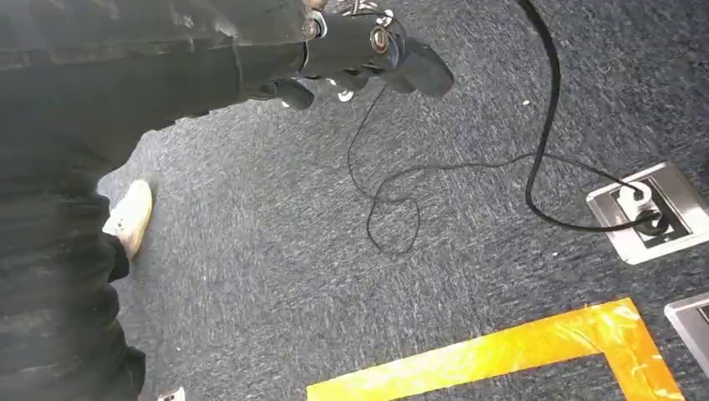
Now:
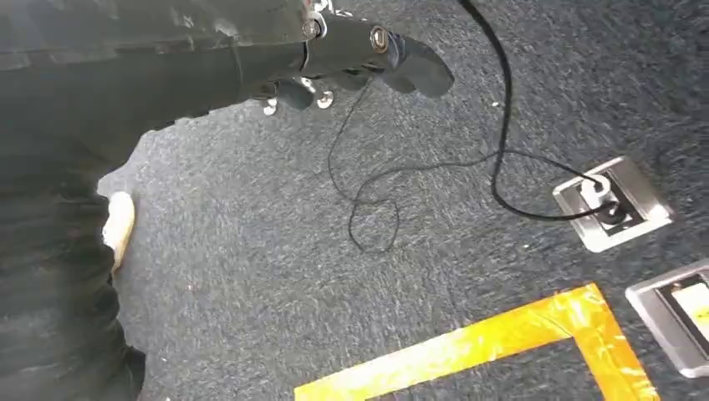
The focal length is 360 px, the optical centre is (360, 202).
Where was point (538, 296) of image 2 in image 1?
[566, 308]
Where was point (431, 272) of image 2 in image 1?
[451, 276]
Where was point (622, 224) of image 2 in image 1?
[663, 236]
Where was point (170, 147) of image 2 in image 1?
[189, 136]
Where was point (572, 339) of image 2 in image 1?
[602, 355]
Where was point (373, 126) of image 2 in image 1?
[395, 122]
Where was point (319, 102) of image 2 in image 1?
[340, 95]
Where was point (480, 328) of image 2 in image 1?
[502, 337]
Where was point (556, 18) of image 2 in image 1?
[596, 12]
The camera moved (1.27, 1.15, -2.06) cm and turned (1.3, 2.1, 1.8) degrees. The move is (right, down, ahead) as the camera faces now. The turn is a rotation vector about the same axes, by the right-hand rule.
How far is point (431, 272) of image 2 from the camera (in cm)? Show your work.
Match in image 1: (451, 276)
Lens distortion: small
Corrected for the turn = (451, 276) rotated by (-1.3, -2.1, -1.8) degrees = (440, 281)
Parallax in x = 440 - 431 = 9 px, too small to triangulate
Depth by eye ≈ 64.1 cm
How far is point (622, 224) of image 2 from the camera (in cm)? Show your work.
Match in image 1: (663, 236)
Lens distortion: small
Corrected for the turn = (663, 236) rotated by (-1.3, -2.1, -1.8) degrees = (643, 234)
Parallax in x = 643 - 622 = 21 px
Pixels from centre = 643 - 360 = 283 px
Depth = (focal length · move right - pixels from centre · move ahead) / parallax = (360 · 1.27 - 283 · (-2.06)) / 21 = (457.2 - (-582.98)) / 21 = 1040.18 / 21 = 49.5 cm
